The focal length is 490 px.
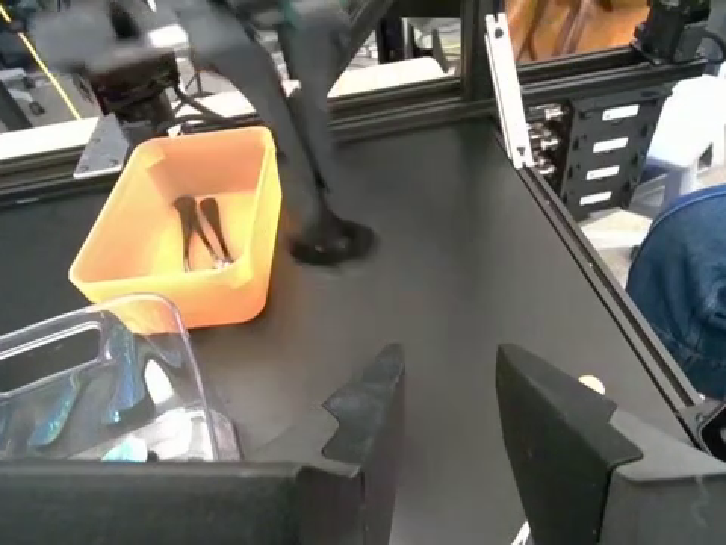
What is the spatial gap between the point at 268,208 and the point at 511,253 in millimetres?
213

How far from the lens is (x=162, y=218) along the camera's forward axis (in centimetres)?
48.6

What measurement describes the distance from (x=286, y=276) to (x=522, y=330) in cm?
20.1

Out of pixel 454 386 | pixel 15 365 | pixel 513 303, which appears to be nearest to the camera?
pixel 15 365

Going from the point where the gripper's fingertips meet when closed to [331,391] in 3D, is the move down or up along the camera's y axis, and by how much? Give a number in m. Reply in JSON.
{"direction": "down", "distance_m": 0.063}

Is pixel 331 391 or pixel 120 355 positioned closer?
pixel 120 355

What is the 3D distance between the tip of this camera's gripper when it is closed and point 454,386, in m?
0.232

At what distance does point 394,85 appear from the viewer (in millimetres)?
640

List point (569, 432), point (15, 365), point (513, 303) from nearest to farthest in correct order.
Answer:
point (569, 432), point (15, 365), point (513, 303)

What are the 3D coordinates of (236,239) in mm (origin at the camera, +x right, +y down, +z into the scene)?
(-116, -30, 464)

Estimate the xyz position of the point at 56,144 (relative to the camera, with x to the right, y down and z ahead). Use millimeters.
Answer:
(-368, -154, 621)

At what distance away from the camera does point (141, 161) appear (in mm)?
465

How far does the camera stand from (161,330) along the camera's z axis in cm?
29.5

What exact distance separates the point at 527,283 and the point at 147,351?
0.274m

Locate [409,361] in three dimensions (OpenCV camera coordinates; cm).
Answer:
(3.4, 6.3, 34.9)

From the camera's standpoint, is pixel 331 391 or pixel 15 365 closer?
pixel 15 365

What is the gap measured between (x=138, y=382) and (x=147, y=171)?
231 mm

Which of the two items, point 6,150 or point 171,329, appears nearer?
point 171,329

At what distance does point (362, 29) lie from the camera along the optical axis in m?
0.480

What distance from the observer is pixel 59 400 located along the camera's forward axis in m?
0.305

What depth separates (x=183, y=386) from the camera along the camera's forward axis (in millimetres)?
340

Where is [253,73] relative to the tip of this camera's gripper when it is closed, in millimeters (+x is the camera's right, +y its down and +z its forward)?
(-67, -108, 113)

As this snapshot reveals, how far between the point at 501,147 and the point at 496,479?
35.3cm

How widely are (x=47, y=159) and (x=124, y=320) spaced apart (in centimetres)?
40.9

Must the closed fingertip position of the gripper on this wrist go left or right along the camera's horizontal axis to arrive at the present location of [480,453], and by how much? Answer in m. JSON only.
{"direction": "right", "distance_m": 0.053}

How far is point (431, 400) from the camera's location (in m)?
0.326

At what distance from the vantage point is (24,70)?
263.9 centimetres
